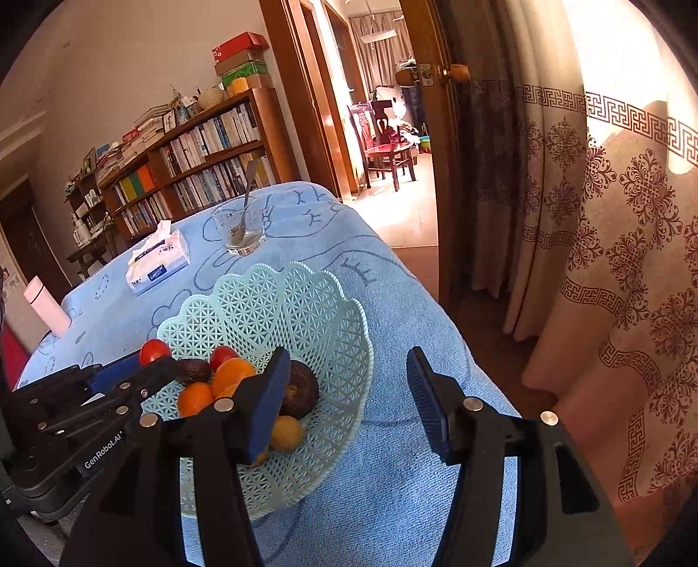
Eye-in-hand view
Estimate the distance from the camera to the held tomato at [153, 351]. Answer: about 14.4 centimetres
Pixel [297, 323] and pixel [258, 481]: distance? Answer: about 13.4 centimetres
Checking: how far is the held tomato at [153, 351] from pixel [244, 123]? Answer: about 129.1 centimetres
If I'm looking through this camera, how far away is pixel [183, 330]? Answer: about 22.8 centimetres
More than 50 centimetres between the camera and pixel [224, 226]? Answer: no
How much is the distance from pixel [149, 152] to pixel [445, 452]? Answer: about 181.2 centimetres
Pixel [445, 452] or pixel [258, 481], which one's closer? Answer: pixel [445, 452]
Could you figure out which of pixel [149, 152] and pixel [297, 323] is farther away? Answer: pixel [149, 152]
